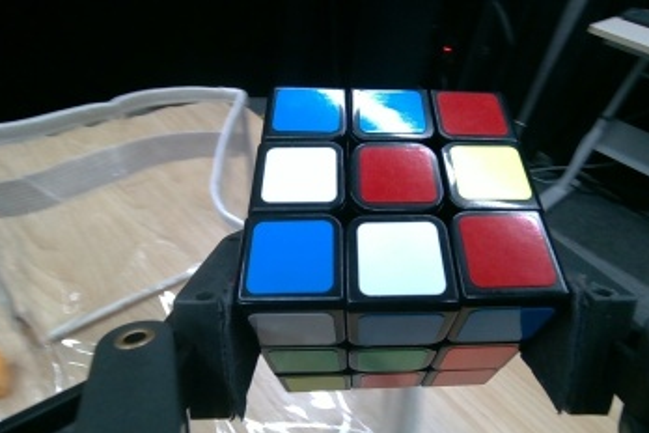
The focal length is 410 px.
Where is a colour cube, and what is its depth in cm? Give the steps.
Pixel: (401, 282)
Endpoints: (245, 239), (549, 239)
Size in pixels = 549 - 245 = 304 px
Actual size ≈ 5.5 cm
Distance = focal length · actual size / size in pixels = 410 · 5.5 / 304 = 7.4 cm
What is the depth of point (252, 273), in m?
0.07
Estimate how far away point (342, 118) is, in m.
0.09
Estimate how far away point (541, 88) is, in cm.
182.1
